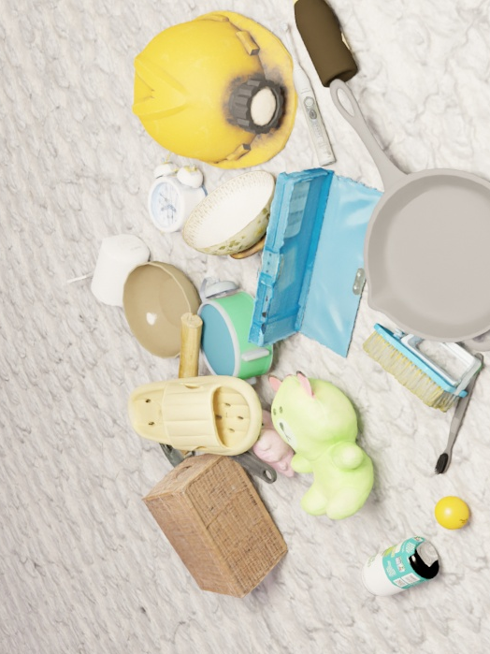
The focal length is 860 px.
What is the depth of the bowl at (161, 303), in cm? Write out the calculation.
Opposite edges: (161, 262), (161, 358)
Actual span parallel to the image plane ≈ 14.7 cm
Span in pixels = 358 - 262 = 96 px
Depth = focal length × actual span / span in pixels = 860 × 14.7 / 96 = 131.7 cm
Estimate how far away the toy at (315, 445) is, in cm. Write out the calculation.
Opposite edges: (298, 372), (348, 517)
Actual span parallel to the image plane ≈ 20.0 cm
Span in pixels = √((348 - 298)² + (517 - 372)²) = 153 px
Depth = focal length × actual span / span in pixels = 860 × 20.0 / 153 = 112.4 cm
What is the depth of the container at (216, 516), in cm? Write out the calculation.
Opposite edges: (178, 464), (258, 584)
Actual span parallel to the image plane ≈ 21.3 cm
Span in pixels = √((258 - 178)² + (584 - 464)²) = 144 px
Depth = focal length × actual span / span in pixels = 860 × 21.3 / 144 = 127.2 cm
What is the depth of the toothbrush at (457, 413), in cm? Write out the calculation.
Opposite edges: (480, 353), (438, 474)
Actual span parallel to the image plane ≈ 15.0 cm
Span in pixels = √((480 - 438)² + (474 - 353)²) = 128 px
Depth = focal length × actual span / span in pixels = 860 × 15.0 / 128 = 100.8 cm
